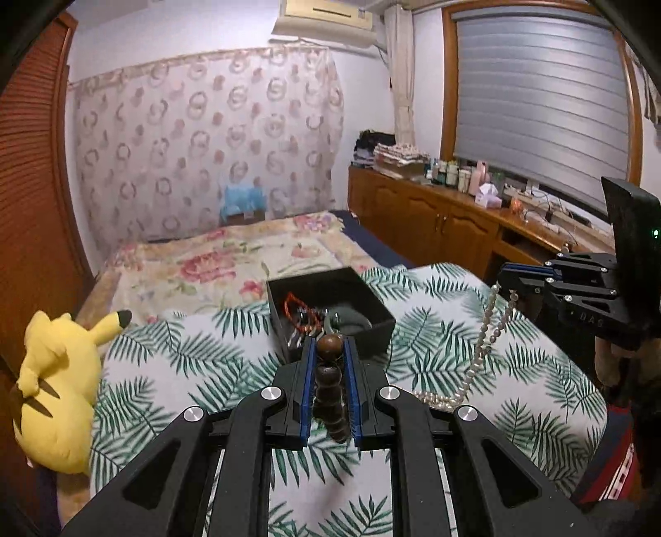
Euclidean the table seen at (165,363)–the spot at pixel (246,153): 1.939 m.
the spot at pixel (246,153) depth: 1.777 m.
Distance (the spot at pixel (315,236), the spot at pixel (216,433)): 1.300 m.
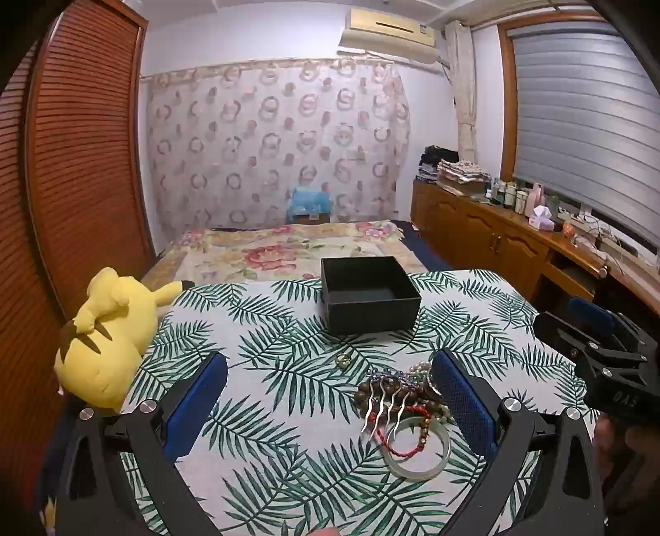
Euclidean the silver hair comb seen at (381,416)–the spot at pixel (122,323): 0.641 m.
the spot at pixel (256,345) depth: 0.327 m.
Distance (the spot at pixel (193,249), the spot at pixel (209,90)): 1.447 m.
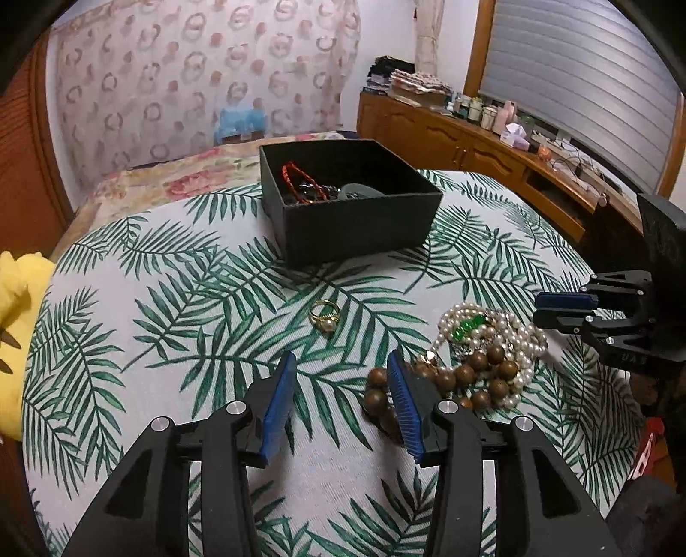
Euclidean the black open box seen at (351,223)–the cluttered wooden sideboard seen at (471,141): 1.387 m.
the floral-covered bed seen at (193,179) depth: 0.880 m.
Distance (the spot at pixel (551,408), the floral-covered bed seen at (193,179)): 1.196 m.
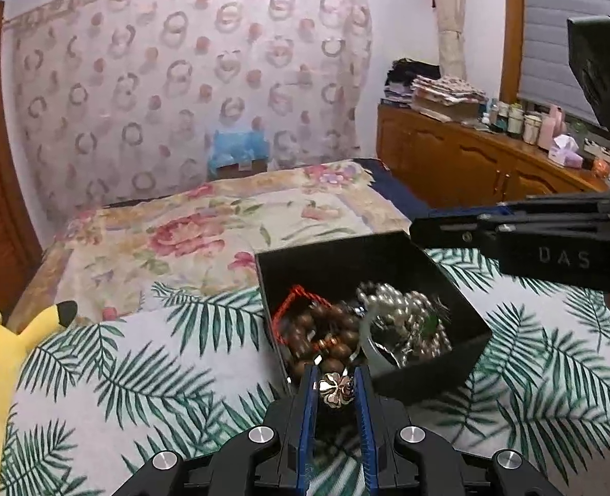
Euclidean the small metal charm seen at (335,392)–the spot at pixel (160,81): 1.999 m.
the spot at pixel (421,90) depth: 1.587 m.
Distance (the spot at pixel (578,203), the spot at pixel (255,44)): 2.010 m.
